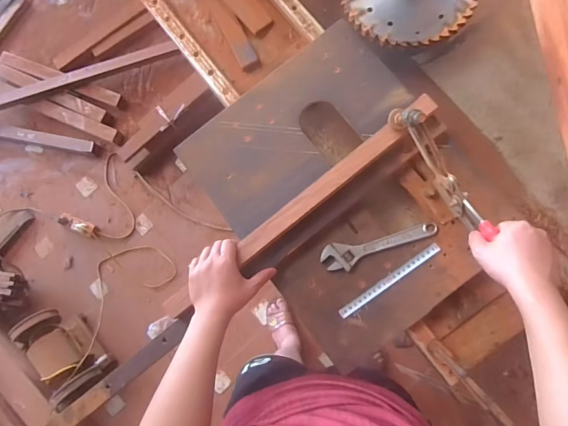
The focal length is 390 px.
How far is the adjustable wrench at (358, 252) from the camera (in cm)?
66.0
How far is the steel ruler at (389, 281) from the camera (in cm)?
65.8
